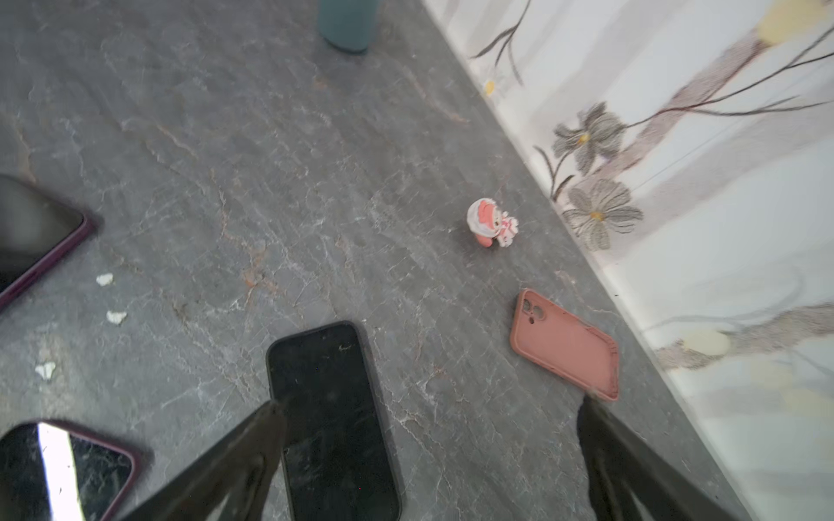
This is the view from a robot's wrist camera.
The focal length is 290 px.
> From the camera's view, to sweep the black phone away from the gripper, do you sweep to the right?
no
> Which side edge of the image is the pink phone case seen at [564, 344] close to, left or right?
right
